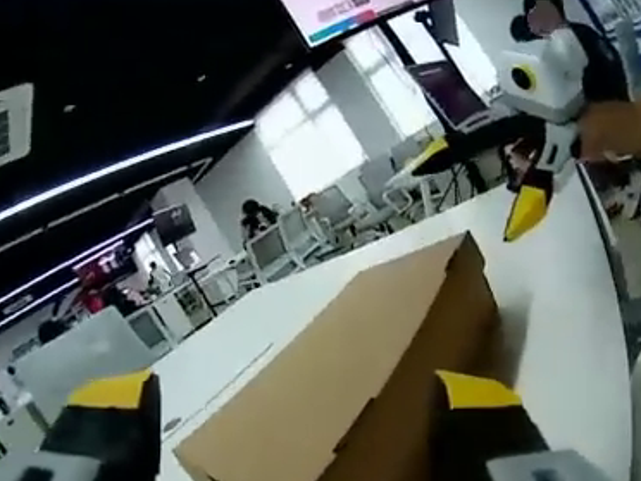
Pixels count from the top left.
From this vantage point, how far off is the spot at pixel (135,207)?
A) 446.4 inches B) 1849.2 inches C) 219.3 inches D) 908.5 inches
C
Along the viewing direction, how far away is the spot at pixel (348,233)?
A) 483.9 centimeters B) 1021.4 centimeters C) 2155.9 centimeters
A
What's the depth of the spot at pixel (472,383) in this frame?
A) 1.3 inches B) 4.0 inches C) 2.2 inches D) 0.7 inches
B
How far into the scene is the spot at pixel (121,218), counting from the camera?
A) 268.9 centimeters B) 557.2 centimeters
B
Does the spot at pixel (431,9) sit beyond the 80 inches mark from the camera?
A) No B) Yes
A
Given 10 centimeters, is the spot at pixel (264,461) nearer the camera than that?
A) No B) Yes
A
